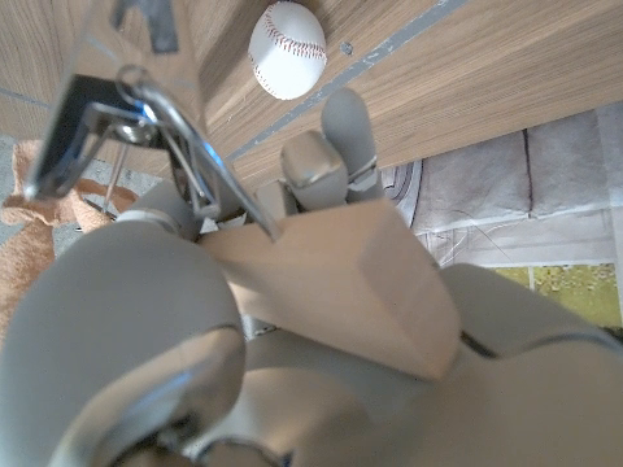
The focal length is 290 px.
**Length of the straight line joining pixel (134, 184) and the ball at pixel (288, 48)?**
66.9 centimeters

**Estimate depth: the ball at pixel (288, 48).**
24.7 centimeters

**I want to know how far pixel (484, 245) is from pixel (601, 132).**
17.7 centimeters

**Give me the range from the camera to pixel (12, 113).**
47.1 centimeters

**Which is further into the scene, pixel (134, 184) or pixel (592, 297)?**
Pixel (134, 184)

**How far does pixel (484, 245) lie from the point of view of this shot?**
47.6 centimeters

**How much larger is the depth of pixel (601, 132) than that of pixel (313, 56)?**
14.4 centimeters

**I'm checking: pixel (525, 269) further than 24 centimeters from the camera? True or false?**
True

